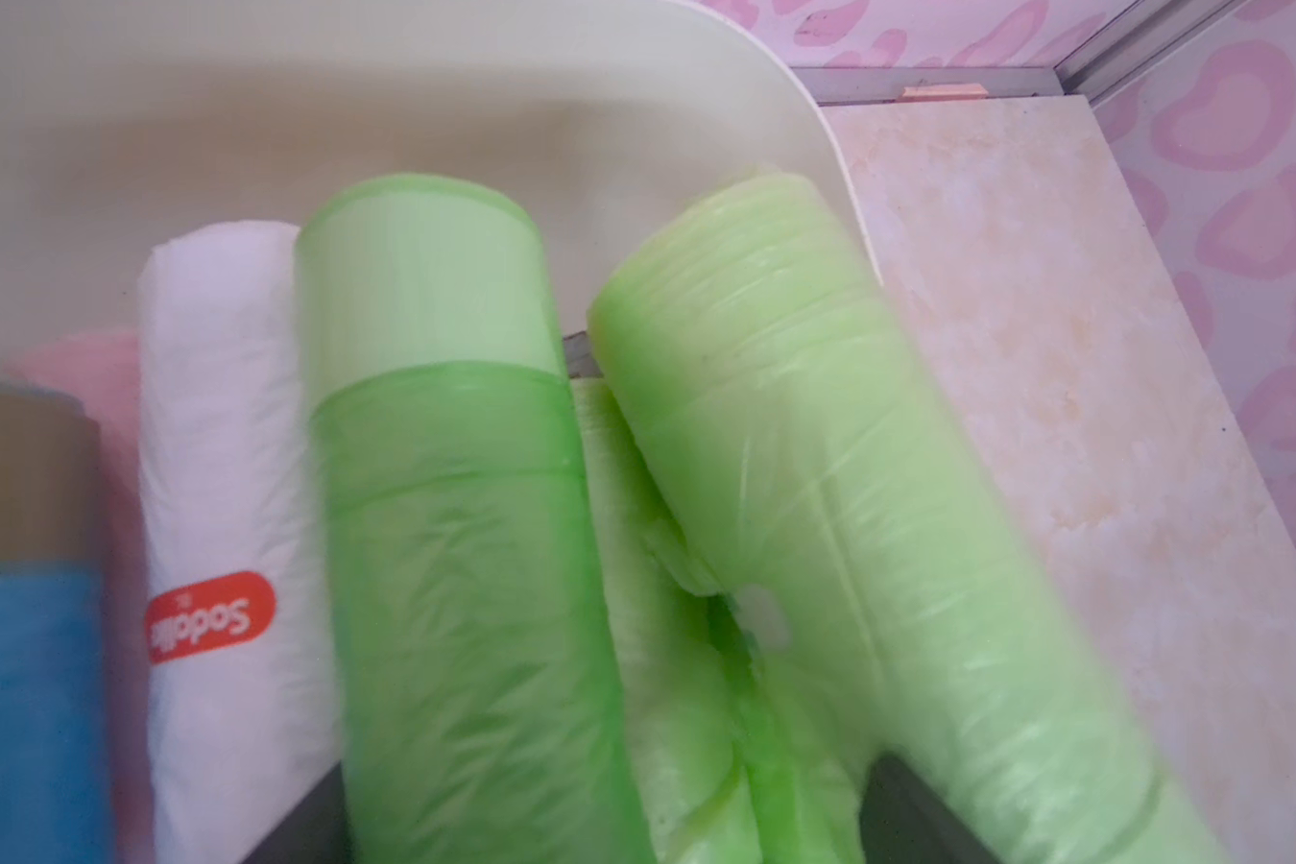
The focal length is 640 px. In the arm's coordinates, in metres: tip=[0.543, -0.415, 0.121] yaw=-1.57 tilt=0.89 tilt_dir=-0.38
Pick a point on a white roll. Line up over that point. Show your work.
White roll: pixel (239, 617)
Going straight down, the gripper lands at: (619, 790)
Error right in the image ≈ -0.055 m
Error up in the image ≈ 0.023 m
Image right, in the arm's axes = (cos(yaw), sin(yaw)) = (cos(-1.57), sin(-1.57)) = (0.001, -1.000)
Image up, in the arm's axes = (-sin(yaw), cos(yaw)) = (1.000, 0.001)
Move = error right × image right + error up × image up = -0.055 × (0.001, -1.000) + 0.023 × (1.000, 0.001) = (0.023, 0.055) m
Target = tip + move = (0.543, -0.415) + (0.023, 0.055) = (0.566, -0.360) m
Distance to move = √(0.023² + 0.055²) = 0.060 m
Lined up before the move (within 0.02 m)? 0.060 ≥ 0.02, so no
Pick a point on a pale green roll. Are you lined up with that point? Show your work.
Pale green roll: pixel (681, 709)
Going straight down, the gripper lands at: (619, 790)
Error right in the image ≈ 0.017 m
Error up in the image ≈ 0.009 m
Image right, in the arm's axes = (cos(yaw), sin(yaw)) = (cos(-1.57), sin(-1.57)) = (0.001, -1.000)
Image up, in the arm's axes = (-sin(yaw), cos(yaw)) = (1.000, 0.001)
Move = error right × image right + error up × image up = 0.017 × (0.001, -1.000) + 0.009 × (1.000, 0.001) = (0.009, -0.017) m
Target = tip + move = (0.543, -0.415) + (0.009, -0.017) = (0.552, -0.432) m
Distance to move = √(0.009² + (-0.017)²) = 0.019 m
Lined up (within 0.02 m)? 0.019 < 0.02, so yes
